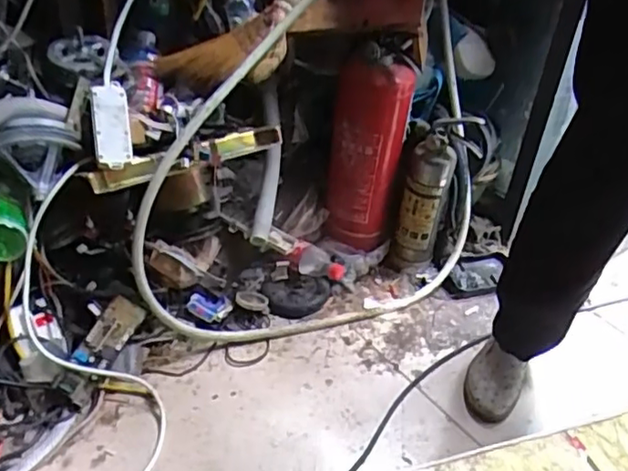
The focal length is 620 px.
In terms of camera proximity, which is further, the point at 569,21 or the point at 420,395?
the point at 569,21

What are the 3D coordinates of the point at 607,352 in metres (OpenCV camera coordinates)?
(0.613, 0.244, 1.267)

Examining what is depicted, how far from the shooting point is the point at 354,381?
1097 millimetres

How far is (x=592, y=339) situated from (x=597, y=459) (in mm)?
919

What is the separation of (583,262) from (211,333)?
65.3 centimetres

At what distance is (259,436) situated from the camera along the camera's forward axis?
0.98 m

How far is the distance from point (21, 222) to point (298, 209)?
21.12 inches

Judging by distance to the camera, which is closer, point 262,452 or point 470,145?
point 262,452

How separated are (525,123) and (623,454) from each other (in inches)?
41.47

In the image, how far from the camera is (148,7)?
1266mm

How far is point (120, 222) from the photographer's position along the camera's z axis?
1106mm

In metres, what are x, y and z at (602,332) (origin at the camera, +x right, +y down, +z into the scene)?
(0.608, 0.204, 1.282)

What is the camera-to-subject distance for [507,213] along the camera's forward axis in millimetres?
1472

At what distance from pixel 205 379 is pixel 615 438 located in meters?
0.74

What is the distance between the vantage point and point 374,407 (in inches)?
40.71

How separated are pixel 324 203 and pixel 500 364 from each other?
518mm

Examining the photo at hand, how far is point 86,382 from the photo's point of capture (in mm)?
984

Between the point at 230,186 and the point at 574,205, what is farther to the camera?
the point at 230,186

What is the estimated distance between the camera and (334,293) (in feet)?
4.20

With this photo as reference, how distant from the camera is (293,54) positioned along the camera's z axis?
1.27 metres

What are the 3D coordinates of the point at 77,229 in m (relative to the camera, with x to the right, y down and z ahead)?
(-0.412, -0.011, 1.118)

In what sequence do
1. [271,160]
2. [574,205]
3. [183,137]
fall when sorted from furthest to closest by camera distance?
[271,160], [183,137], [574,205]

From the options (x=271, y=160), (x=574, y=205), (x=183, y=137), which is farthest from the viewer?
(x=271, y=160)
